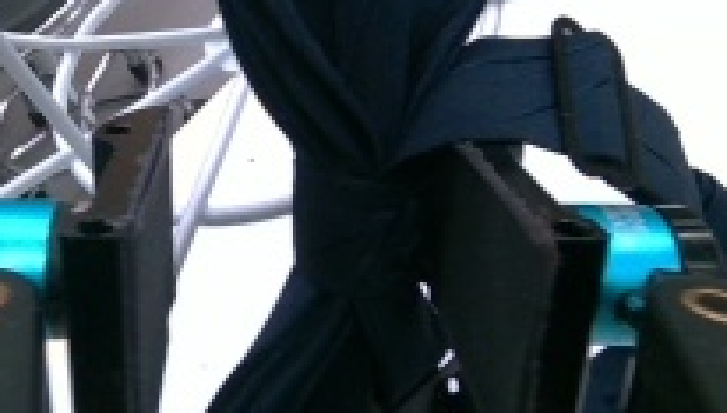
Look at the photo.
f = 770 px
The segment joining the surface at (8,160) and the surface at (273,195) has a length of 1.137 m.
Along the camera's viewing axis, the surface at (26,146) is 1.318 m out.
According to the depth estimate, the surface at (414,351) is 0.124 m from the camera.
